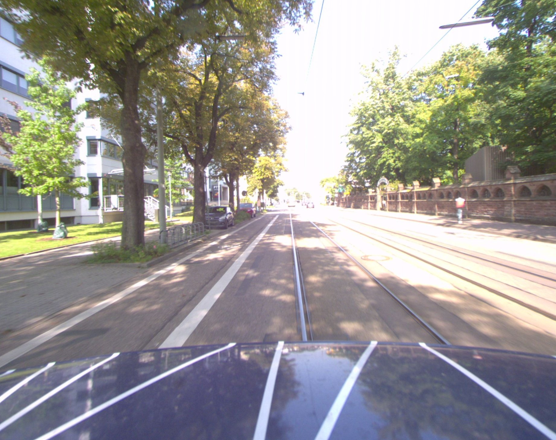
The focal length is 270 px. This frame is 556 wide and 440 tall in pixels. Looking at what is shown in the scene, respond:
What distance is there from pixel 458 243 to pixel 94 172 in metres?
24.9

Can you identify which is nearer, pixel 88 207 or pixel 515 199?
pixel 515 199

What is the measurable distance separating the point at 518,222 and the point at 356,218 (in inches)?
436

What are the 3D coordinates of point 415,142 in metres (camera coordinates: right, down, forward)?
(13.43, -7.48, 25.98)

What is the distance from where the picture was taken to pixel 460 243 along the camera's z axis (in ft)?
31.1

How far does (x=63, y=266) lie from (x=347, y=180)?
5158cm

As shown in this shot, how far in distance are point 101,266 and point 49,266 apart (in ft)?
6.29

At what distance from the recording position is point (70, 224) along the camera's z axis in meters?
21.7

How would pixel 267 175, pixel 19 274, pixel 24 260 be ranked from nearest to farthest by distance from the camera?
1. pixel 19 274
2. pixel 24 260
3. pixel 267 175

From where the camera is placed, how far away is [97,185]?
72.9 feet

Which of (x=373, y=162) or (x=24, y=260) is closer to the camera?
(x=24, y=260)

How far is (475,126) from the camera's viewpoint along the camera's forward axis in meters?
15.4

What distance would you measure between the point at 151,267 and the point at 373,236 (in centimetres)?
869

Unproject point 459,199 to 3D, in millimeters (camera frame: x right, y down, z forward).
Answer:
(9872, -1117, 14643)

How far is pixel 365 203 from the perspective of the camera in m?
40.4

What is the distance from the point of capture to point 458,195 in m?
18.2

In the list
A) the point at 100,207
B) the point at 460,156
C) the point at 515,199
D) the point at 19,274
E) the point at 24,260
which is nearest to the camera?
the point at 19,274

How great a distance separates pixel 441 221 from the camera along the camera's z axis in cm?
1700

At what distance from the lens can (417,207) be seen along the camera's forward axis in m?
23.6

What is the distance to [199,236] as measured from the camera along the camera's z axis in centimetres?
1287

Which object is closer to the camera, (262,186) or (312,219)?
(312,219)

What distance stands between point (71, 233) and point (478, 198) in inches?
940

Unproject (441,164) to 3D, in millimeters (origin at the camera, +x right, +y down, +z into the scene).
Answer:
(16463, -5574, 26927)
